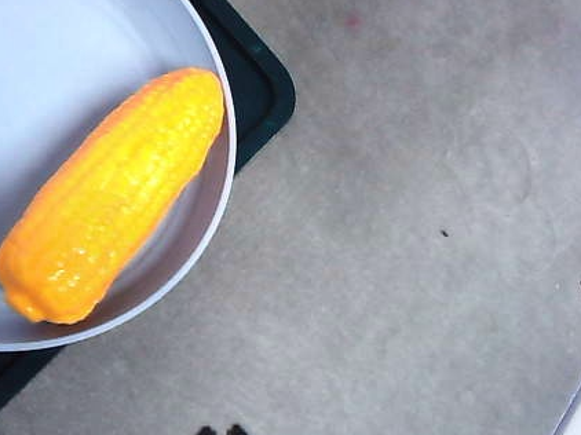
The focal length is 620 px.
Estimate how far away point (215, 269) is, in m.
0.315
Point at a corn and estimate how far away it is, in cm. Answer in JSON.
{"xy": [112, 193], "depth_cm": 25.0}
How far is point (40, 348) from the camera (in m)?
0.274
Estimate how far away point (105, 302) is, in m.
0.274
